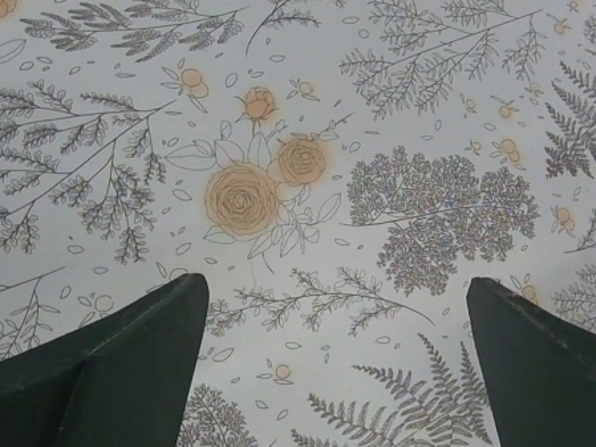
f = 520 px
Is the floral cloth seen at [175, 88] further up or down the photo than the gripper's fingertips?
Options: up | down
up

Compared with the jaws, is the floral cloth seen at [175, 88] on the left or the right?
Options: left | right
left

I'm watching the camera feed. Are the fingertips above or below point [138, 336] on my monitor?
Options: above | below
above

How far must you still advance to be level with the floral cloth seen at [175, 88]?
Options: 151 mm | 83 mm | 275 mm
151 mm

